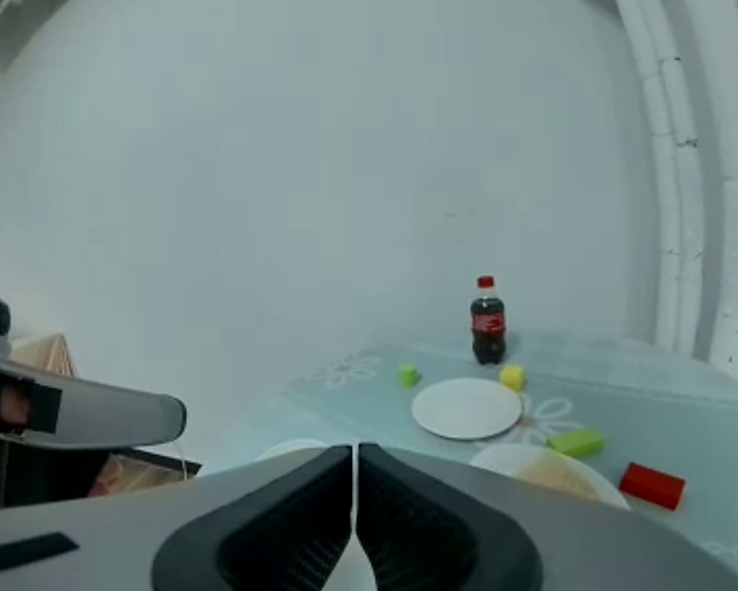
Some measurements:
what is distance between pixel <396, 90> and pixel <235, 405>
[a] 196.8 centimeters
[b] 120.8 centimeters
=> [b] 120.8 centimeters
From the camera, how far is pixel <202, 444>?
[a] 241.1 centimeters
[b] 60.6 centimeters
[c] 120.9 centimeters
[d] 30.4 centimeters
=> [c] 120.9 centimeters
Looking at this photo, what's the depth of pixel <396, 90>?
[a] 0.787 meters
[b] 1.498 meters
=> [a] 0.787 meters
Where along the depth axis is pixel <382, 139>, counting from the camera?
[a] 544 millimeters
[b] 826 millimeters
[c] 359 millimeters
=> [b] 826 millimeters
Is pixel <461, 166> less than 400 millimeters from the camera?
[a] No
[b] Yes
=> [a] No
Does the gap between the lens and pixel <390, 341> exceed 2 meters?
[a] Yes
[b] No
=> [b] No
